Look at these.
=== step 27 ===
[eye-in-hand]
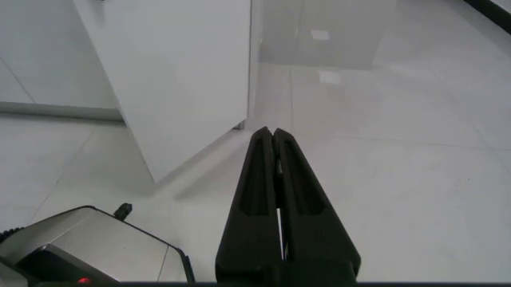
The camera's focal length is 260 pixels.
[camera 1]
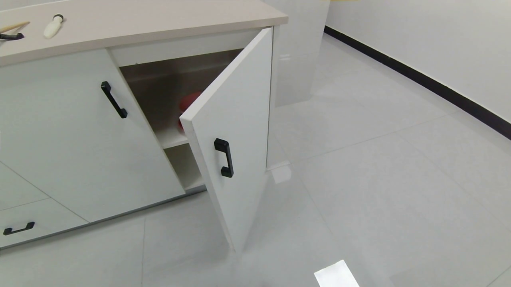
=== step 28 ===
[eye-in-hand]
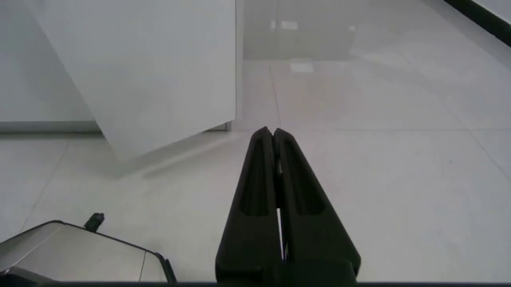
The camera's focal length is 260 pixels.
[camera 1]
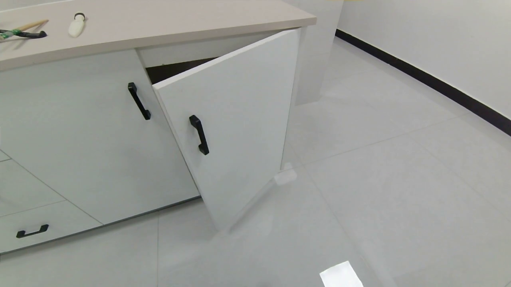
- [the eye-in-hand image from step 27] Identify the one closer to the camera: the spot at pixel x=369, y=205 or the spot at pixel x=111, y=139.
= spot at pixel x=369, y=205
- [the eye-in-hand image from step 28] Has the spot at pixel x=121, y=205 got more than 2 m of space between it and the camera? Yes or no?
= no
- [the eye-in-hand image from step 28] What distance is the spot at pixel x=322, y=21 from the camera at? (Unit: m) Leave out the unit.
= 1.266
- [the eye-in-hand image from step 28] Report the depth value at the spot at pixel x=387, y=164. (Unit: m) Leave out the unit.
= 0.921
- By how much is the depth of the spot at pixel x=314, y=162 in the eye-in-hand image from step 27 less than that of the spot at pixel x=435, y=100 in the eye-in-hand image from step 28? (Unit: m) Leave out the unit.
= 0.243
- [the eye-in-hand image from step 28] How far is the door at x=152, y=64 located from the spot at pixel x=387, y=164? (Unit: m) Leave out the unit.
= 0.825
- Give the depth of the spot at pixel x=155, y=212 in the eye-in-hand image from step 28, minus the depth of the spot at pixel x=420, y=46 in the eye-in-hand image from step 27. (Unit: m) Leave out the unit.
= -0.769
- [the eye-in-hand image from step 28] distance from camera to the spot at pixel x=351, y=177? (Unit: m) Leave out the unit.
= 0.877
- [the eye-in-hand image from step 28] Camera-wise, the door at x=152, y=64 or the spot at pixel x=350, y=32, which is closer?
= door at x=152, y=64
